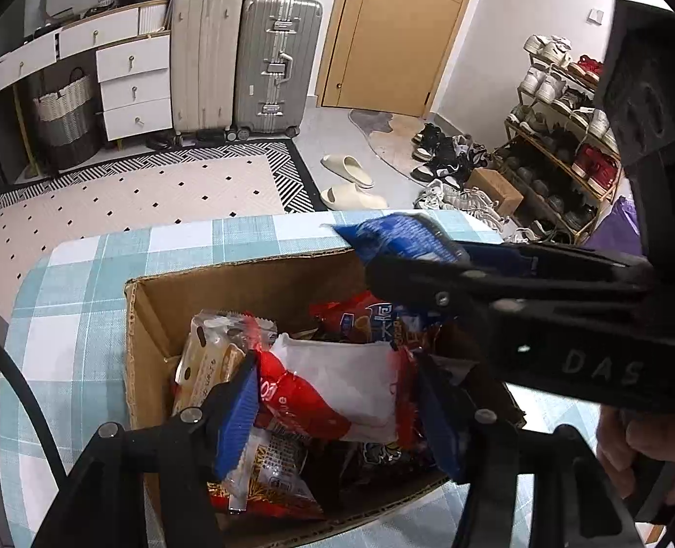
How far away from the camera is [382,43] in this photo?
72.19 inches

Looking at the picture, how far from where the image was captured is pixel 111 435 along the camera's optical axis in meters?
0.060

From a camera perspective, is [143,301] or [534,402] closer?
[143,301]

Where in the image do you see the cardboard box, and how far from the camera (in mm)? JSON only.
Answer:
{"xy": [152, 325], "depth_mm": 184}

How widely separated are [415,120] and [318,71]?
3.452ft

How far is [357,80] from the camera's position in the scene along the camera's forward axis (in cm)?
207.4

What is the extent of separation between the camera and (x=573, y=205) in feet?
4.485

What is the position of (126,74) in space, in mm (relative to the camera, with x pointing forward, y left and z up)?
(885, 970, 922)

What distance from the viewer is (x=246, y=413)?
94mm

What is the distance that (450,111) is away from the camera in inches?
95.86

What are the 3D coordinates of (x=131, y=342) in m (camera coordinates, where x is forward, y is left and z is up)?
(0.136, 0.115, -0.037)

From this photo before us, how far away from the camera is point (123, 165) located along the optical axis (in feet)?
4.045

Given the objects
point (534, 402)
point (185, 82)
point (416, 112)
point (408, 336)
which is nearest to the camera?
point (408, 336)

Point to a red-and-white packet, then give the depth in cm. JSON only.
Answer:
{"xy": [337, 393], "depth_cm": 12.5}

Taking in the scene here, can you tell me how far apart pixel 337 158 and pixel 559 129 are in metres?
1.460

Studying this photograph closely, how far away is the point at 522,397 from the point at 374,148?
6.064 feet

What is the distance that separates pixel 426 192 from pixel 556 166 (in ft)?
3.134

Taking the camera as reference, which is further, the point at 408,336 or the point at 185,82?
the point at 185,82

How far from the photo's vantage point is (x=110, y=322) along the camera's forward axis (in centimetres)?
22.6
